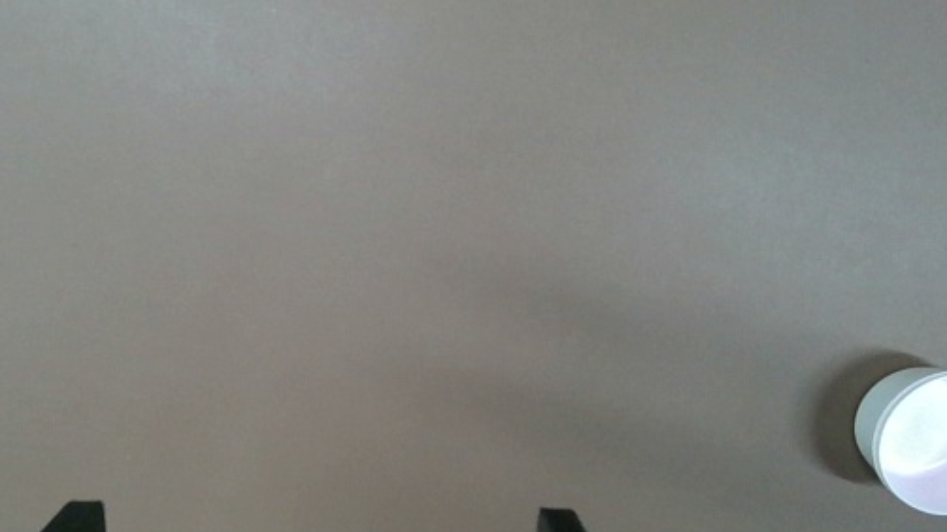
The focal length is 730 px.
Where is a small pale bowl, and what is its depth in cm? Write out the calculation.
Location: (913, 442)
Edges: (909, 368), (909, 506)
Apparent size = 506 - 368 = 138 px
Actual size ≈ 11.0 cm
Distance from the camera = focal length × actual size / apparent size = 730 × 11.0 / 138 = 58.2 cm
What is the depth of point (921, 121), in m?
0.575
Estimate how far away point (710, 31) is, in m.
0.572
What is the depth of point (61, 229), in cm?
62.1
